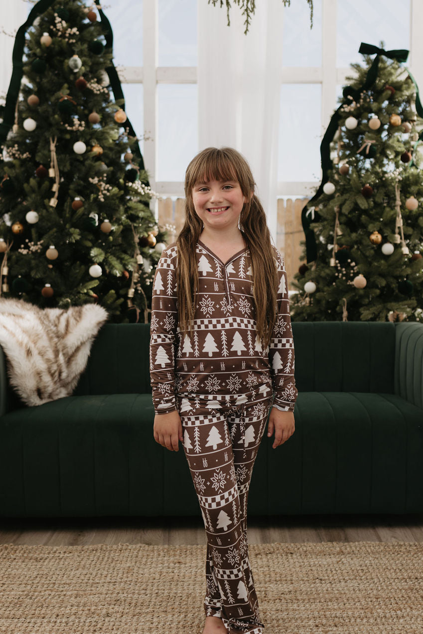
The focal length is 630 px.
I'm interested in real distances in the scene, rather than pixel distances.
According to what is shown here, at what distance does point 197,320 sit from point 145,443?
1.06m

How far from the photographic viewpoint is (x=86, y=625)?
1.85 m

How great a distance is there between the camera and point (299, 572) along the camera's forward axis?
2150 millimetres

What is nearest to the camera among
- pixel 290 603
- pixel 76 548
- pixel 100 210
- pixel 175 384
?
pixel 175 384

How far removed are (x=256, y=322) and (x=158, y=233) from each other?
2.31m

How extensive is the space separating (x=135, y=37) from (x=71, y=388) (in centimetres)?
330

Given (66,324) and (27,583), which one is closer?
(27,583)

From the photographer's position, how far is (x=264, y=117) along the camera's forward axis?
4.66 m

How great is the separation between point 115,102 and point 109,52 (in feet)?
0.94

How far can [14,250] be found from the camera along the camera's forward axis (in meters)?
3.59

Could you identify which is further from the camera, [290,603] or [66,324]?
[66,324]

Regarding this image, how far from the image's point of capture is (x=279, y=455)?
251 cm

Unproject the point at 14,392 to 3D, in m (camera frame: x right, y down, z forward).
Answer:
(-0.84, 0.32, 2.71)

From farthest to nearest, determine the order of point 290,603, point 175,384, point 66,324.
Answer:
point 66,324
point 290,603
point 175,384

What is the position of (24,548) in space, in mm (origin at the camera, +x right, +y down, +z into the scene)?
(-695, 862, 2373)

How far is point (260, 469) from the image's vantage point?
8.22ft

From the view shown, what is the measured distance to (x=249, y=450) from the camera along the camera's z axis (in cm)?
163

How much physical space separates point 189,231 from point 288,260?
332 centimetres

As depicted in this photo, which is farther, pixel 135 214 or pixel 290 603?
pixel 135 214

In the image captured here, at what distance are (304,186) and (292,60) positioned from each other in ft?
3.36

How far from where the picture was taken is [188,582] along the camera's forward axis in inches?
82.6

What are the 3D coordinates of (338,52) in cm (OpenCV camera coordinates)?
(102, -213, 506)

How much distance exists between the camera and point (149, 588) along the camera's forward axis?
2055mm
